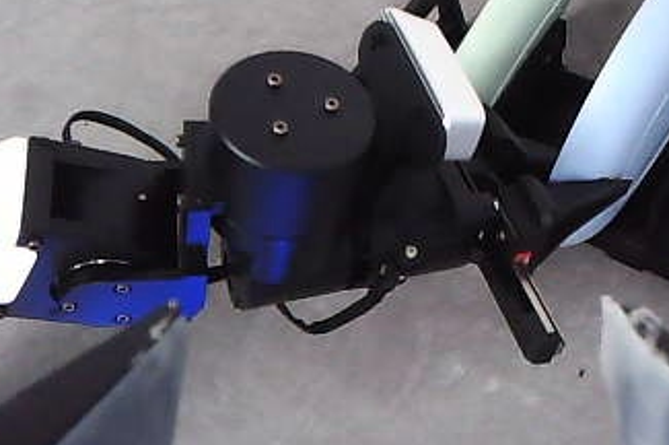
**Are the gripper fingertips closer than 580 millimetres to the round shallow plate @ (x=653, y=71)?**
Yes.

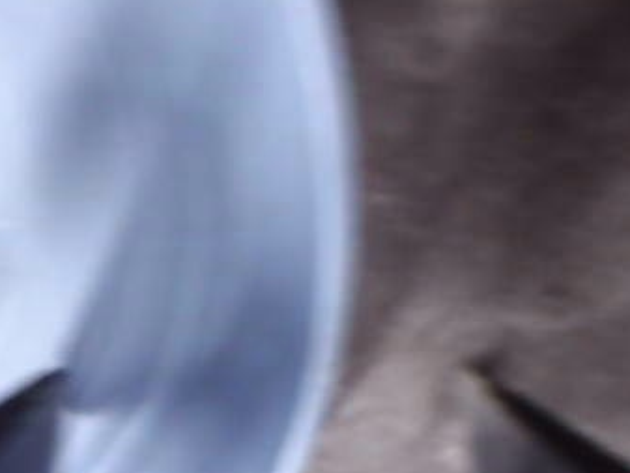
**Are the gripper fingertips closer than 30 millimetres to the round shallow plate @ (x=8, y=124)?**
No.

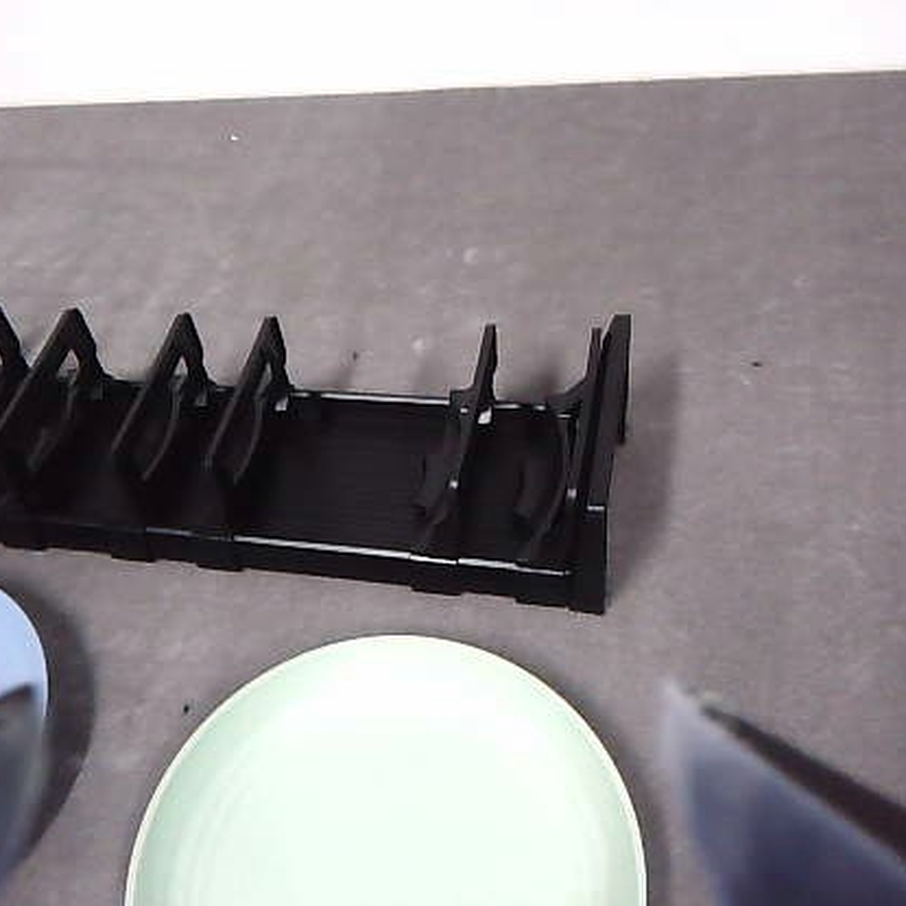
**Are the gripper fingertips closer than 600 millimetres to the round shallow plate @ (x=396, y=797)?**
Yes.

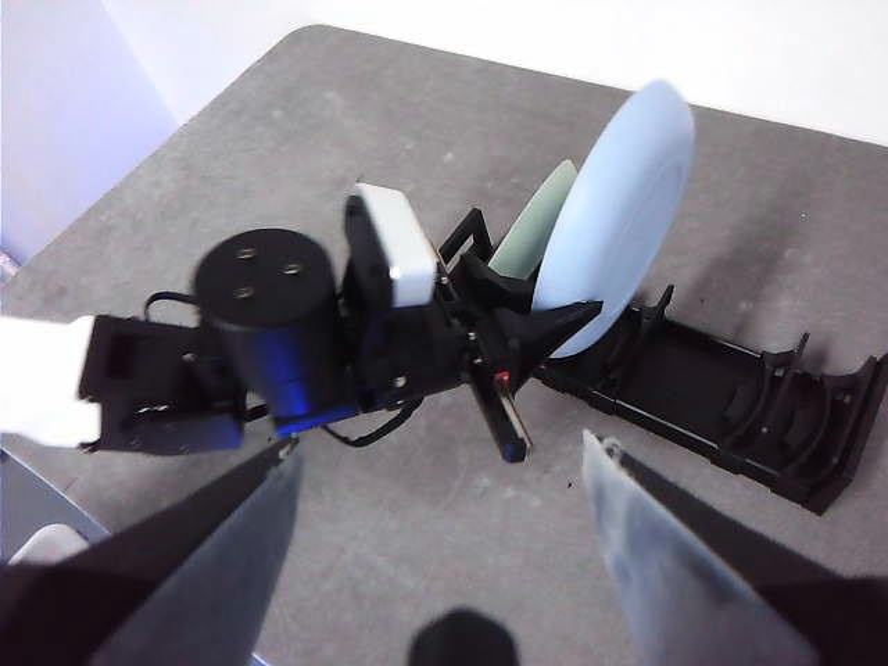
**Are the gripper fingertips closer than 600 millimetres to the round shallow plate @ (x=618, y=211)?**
Yes.

